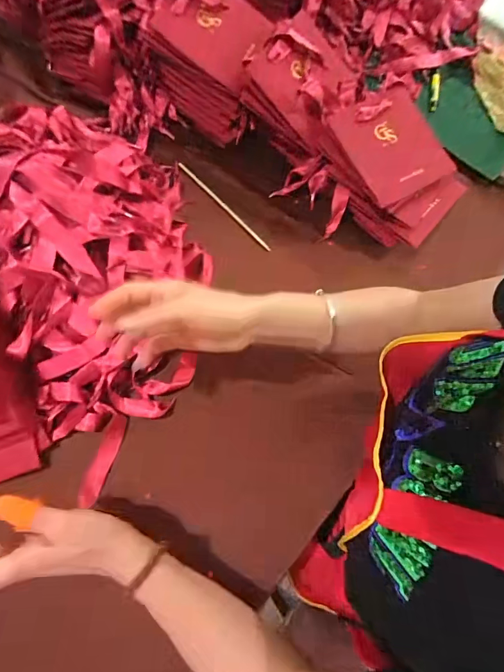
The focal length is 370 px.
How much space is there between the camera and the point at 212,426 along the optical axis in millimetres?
485

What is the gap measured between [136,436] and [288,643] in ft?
0.860

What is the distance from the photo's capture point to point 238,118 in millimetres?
542

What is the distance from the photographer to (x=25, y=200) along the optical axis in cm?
38.9

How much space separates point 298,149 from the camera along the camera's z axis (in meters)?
0.539

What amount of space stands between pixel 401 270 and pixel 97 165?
0.634 m

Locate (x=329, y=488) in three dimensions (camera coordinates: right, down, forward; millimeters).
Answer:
(95, 188, 460)

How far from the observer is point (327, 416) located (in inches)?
19.43

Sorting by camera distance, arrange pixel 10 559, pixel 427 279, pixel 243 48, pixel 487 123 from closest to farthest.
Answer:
1. pixel 10 559
2. pixel 243 48
3. pixel 487 123
4. pixel 427 279

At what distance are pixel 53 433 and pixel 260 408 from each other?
24.8 centimetres

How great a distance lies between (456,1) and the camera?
65.4 cm

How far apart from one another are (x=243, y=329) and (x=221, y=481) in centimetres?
24.1

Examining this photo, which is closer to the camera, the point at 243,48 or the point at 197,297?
the point at 197,297

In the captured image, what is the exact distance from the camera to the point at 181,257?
462 mm

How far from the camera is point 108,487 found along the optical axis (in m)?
0.423

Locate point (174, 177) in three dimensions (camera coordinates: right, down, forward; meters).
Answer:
(-0.112, -0.229, 0.541)

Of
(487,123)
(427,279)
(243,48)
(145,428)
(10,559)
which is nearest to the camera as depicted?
(10,559)

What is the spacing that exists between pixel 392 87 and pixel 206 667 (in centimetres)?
67.7

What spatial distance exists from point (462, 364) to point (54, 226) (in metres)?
0.407

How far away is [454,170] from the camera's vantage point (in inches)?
20.69

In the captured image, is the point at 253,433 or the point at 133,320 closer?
the point at 133,320

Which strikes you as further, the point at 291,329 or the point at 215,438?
the point at 215,438

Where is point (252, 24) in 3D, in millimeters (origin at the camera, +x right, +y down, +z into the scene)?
(1, -439, 530)
